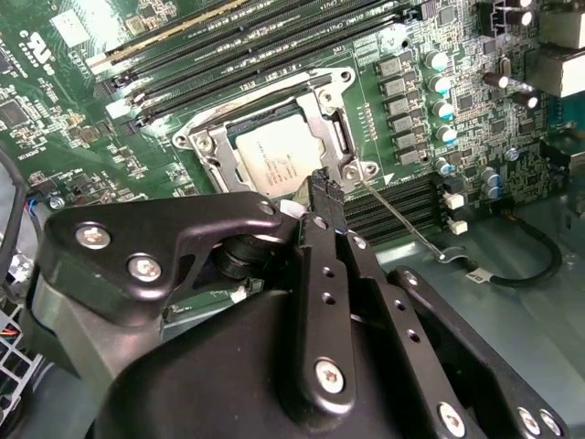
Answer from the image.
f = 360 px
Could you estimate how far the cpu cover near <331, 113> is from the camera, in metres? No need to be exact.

The depth of the cpu cover near <331, 113> is 0.19 m.

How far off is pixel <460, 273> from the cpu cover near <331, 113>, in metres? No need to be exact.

Measured point to point, the cpu cover near <331, 113> and pixel <460, 273> are 0.12 m apart.

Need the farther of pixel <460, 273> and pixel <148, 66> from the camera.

Of pixel <460, 273> and pixel <148, 66>, the camera is farther from pixel <460, 273>.

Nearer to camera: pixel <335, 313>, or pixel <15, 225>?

Measured from the camera, the closer of pixel <335, 313> and pixel <15, 225> is pixel <335, 313>.

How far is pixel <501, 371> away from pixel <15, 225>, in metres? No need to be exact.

The distance separating pixel <501, 371> and pixel <15, 225> is roughly 0.22 m.

